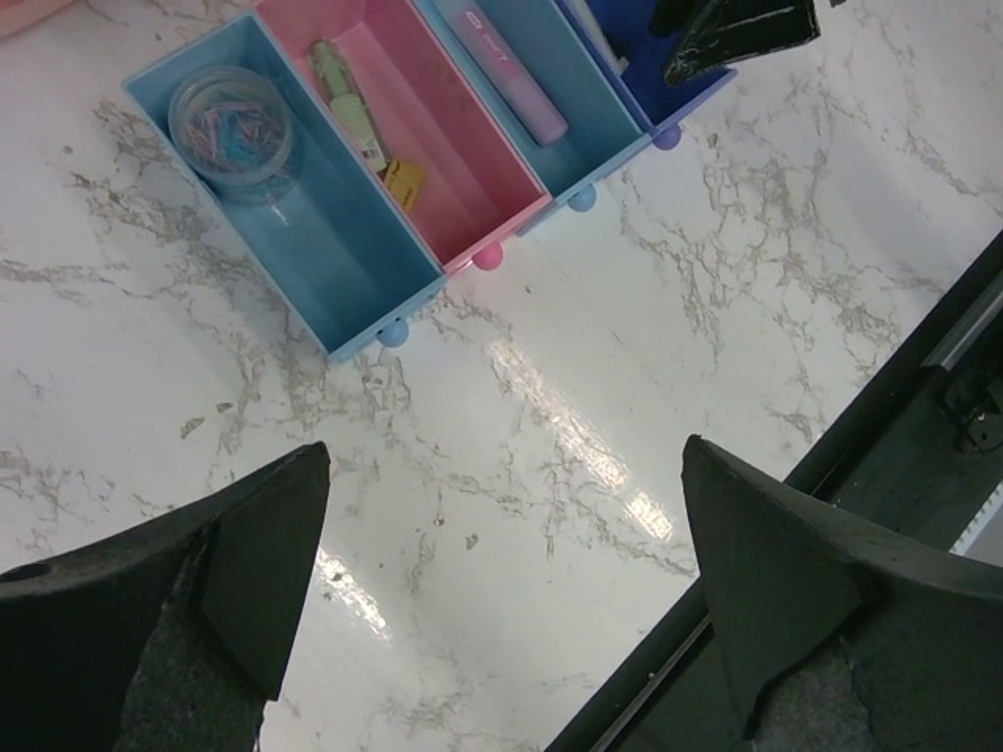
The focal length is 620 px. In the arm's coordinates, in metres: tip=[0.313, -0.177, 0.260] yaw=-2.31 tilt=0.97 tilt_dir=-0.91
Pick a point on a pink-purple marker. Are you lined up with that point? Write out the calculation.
Pink-purple marker: at (467, 22)
Going straight down, the gripper lands at: (416, 436)
Error right in the image ≈ 0.027 m
Error up in the image ≈ 0.264 m
Image right, in the arm's axes = (cos(yaw), sin(yaw)) = (cos(-2.31), sin(-2.31)) = (-0.674, -0.739)
Image up, in the arm's axes = (-sin(yaw), cos(yaw)) = (0.739, -0.674)
Move = error right × image right + error up × image up = 0.027 × (-0.674, -0.739) + 0.264 × (0.739, -0.674) = (0.177, -0.198) m
New position = tip + move = (0.313, -0.177) + (0.177, -0.198) = (0.490, -0.375) m
Length of the move = √(0.177² + (-0.198)²) = 0.266 m
Lined up (within 0.02 m)? 0.266 ≥ 0.02, so no
